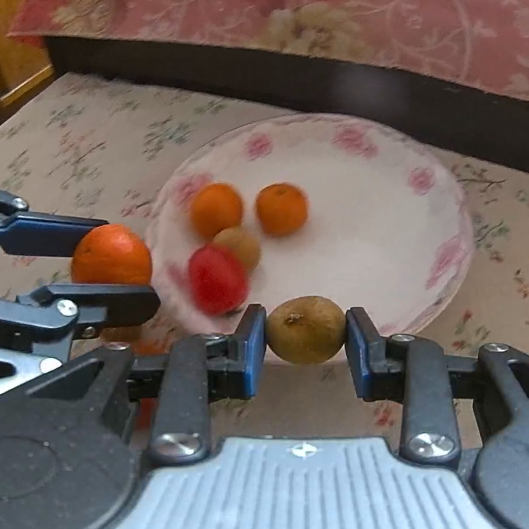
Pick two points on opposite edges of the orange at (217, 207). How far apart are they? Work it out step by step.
Actual span ≈ 3.2 cm
Edges: (191, 221), (240, 197)
Apparent span = √((240 - 191)² + (221 - 197)²) = 55 px
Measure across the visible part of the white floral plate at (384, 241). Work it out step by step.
Actual span ≈ 17.8 cm
Edges: (152, 222), (470, 225)
Apparent span = √((470 - 152)² + (225 - 222)²) = 318 px
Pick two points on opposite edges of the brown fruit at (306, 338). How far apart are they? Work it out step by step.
Actual span ≈ 2.2 cm
Edges: (306, 296), (306, 363)
Apparent span = 363 - 296 = 67 px
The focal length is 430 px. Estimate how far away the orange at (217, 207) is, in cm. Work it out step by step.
Depth = focal length · actual span / apparent span = 430 · 3.2 / 55 = 25.0 cm
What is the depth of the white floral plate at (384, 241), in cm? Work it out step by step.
Depth = focal length · actual span / apparent span = 430 · 17.8 / 318 = 24.1 cm
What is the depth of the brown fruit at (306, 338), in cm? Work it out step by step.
Depth = focal length · actual span / apparent span = 430 · 2.2 / 67 = 14.1 cm
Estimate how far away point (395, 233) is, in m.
0.252
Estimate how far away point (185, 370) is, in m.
0.081
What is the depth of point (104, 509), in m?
0.037
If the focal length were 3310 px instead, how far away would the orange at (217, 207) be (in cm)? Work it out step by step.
Depth = focal length · actual span / apparent span = 3310 · 3.2 / 55 = 192.6 cm
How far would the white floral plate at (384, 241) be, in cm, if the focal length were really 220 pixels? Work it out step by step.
Depth = focal length · actual span / apparent span = 220 · 17.8 / 318 = 12.3 cm
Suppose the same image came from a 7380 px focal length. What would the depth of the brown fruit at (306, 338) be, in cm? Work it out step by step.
Depth = focal length · actual span / apparent span = 7380 · 2.2 / 67 = 242.3 cm
